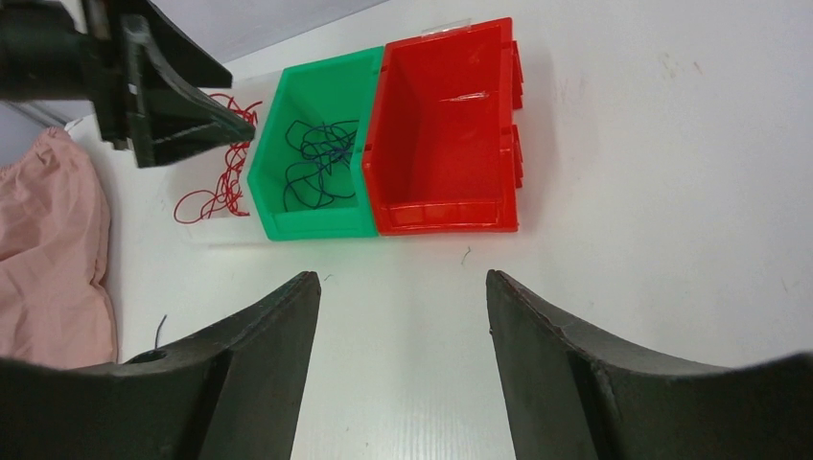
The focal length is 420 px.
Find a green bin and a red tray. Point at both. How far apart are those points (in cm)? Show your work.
Green bin: pixel (326, 90), depth ≈ 44.5 cm
Red tray: pixel (441, 149), depth ≈ 41.4 cm
Difference in the image plane ≈ 13.9 cm
Depth difference = 44.5 − 41.4 = 3.1 cm
Straight-line distance = √(difference in the image plane² + depth difference²) = √(13.9² + 3.1²) = 14.2 cm
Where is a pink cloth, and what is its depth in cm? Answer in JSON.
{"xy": [58, 325], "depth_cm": 50.2}
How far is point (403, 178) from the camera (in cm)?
39.4
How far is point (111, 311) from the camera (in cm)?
48.4
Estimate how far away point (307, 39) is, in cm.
59.5
